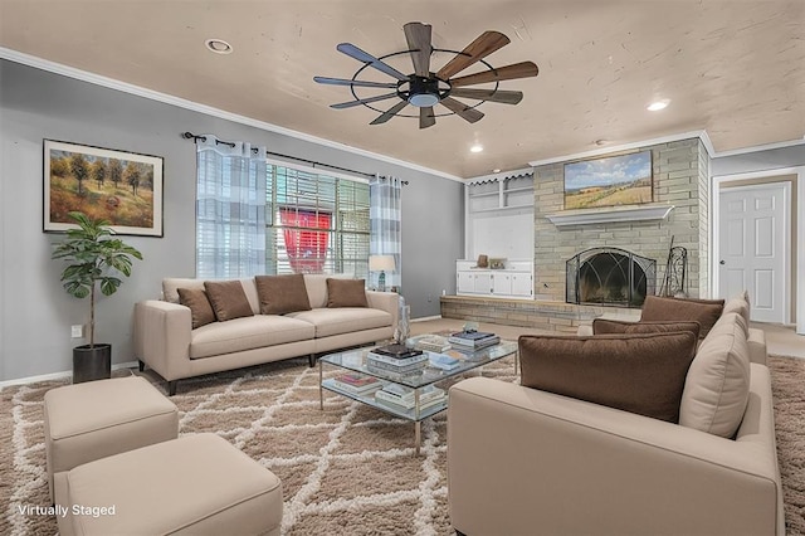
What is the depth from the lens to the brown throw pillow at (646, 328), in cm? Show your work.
Edges: (592, 326), (700, 330)
True size across the view ≈ 38.7 cm
Apparent size = √((700 - 592)² + (330 - 326)²) = 108 px
Focal length ≈ 400 px
Depth = focal length × true size / apparent size = 400 × 38.7 / 108 = 143.3 cm
